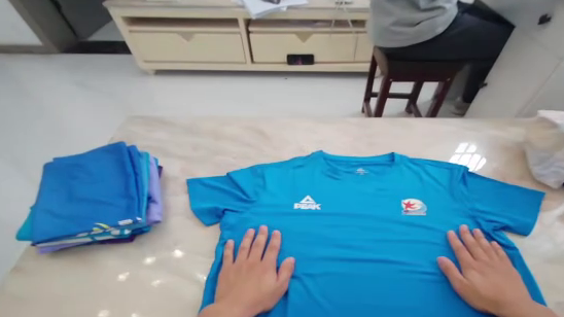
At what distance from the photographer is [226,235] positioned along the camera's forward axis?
53.3 cm

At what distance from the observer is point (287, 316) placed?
0.398 meters

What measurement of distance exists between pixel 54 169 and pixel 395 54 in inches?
41.28

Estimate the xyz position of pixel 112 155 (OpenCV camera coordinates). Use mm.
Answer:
(-300, 4, 626)

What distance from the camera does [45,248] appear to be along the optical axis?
530mm

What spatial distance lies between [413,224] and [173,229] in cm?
42.9

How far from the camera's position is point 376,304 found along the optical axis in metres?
0.401

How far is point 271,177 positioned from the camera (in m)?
0.661

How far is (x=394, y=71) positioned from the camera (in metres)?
1.197

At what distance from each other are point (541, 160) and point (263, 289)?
616mm

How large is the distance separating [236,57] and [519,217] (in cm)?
183.6

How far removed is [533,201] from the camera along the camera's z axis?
55.8 centimetres

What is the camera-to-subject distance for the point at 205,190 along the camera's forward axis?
640 millimetres

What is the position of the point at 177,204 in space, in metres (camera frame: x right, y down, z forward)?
(-0.196, 0.123, 0.621)

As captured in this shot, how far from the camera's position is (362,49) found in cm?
189.7

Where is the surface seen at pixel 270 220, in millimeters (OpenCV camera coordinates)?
(-20, 150, 559)
